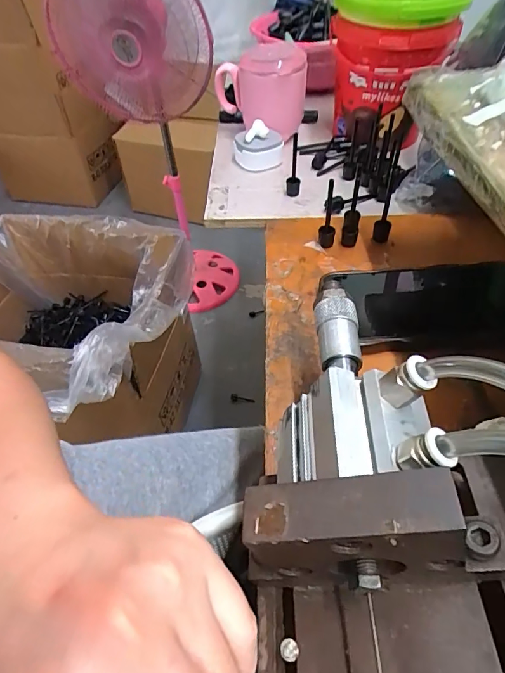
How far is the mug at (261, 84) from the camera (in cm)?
51.6
